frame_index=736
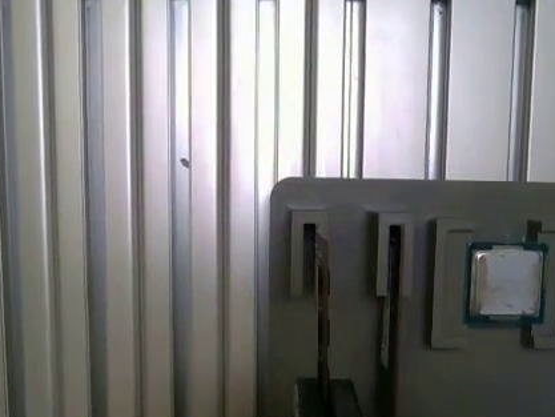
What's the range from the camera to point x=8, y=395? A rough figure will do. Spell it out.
Twenty-five centimetres.
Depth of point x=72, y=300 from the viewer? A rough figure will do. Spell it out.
Twenty-five centimetres.
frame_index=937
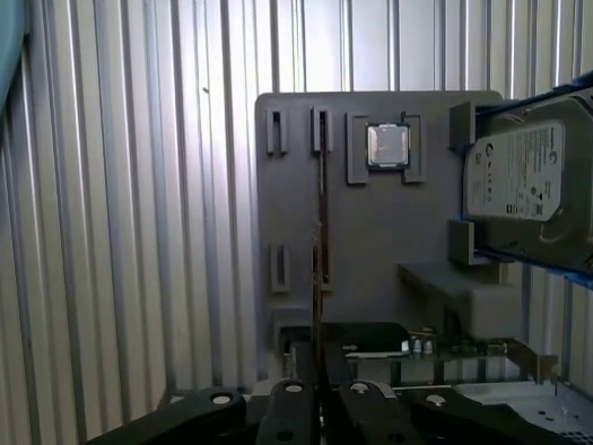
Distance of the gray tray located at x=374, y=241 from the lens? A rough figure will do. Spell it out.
Thirty-seven centimetres.
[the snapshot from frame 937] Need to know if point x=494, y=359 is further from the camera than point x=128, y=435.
Yep.
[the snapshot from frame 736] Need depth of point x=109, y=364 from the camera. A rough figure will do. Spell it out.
Twenty-five centimetres.
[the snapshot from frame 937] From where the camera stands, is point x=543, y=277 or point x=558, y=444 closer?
Point x=558, y=444.
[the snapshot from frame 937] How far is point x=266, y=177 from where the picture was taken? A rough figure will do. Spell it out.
Thirty-six centimetres.
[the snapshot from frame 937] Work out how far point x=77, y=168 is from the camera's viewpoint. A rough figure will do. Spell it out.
Thirty-six centimetres.
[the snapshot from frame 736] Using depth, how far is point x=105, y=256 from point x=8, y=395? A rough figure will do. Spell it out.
Eight centimetres.
